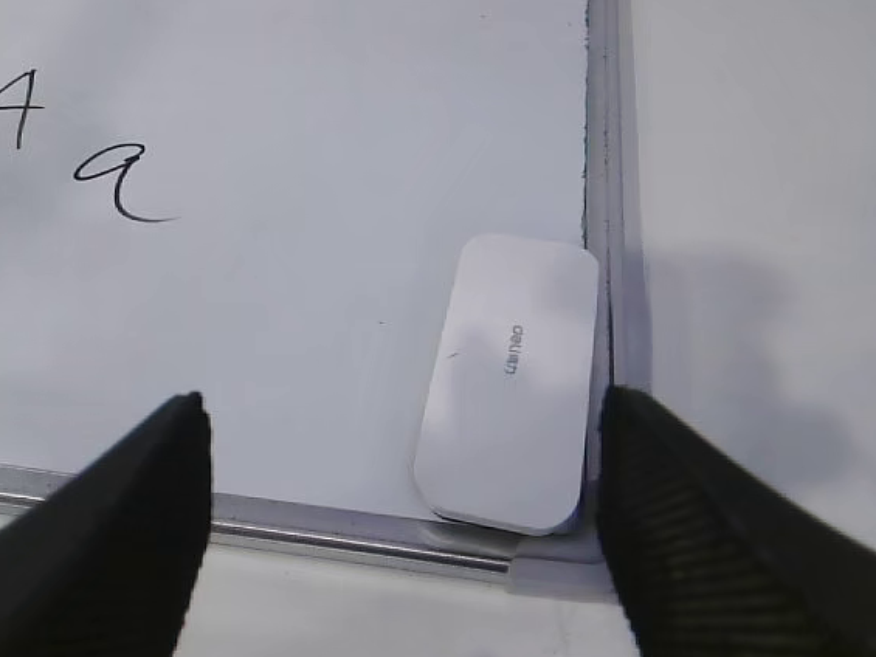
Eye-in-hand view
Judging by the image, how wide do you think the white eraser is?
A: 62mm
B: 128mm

A

